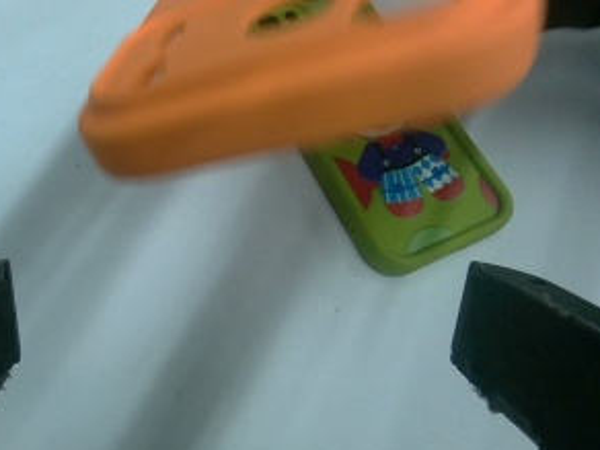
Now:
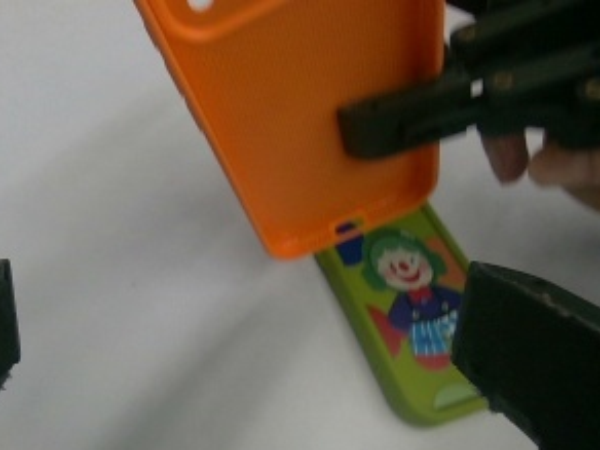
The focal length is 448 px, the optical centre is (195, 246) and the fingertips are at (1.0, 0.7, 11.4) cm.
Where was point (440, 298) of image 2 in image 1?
[413, 145]
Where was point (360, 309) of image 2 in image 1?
[328, 162]
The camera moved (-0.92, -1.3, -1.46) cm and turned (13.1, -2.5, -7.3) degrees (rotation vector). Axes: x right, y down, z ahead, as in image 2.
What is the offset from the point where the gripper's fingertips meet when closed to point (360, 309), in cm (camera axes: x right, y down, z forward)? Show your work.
Match in image 1: (328, 162)
Lens distortion: small
With the camera's turn undone = (328, 162) rotated by (-13.1, 2.5, 7.3) degrees = (351, 284)
Disparity in y = 284 - 309 = -25 px
Pixels from centre = 284 - 246 = 38 px
Depth = (focal length × move down - pixels from centre × move ahead) / disparity = (448 × (-1.3) - 38 × (-1.46)) / (-25) = (-582.4 - (-55.48)) / (-25) = -526.92 / (-25) = 21.1 cm
Right of the camera = (x - centre x) × depth / focal length = (360 - 195) × 21.1 / 448 = 7.8 cm
Down from the camera = (y - centre y) × depth / focal length = (309 - 246) × 21.1 / 448 = 3.0 cm
From the fingertips = (right, down, depth) - fingertips = (7.8, 3.0, 21.1) - (1.0, 0.7, 11.4) = (6.8, 2.3, 9.7) cm
Would closing now pinch that exact spot? no
